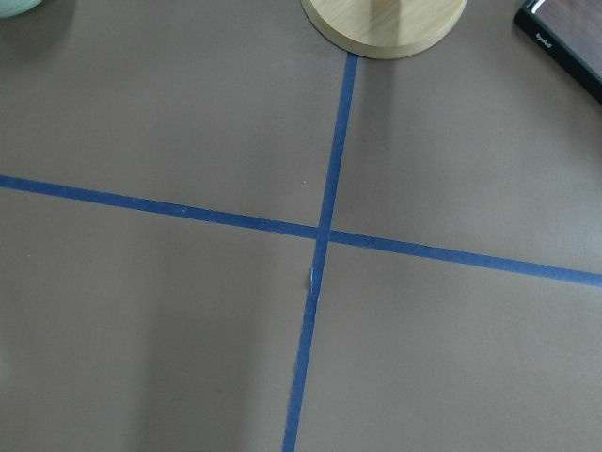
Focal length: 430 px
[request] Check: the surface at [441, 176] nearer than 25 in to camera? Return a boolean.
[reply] True
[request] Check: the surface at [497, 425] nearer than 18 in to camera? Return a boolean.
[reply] True
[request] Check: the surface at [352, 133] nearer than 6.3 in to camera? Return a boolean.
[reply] False
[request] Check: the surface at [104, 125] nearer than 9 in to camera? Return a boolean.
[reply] False
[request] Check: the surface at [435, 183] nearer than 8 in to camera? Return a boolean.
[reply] False
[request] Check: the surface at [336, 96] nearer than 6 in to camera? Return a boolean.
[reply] False
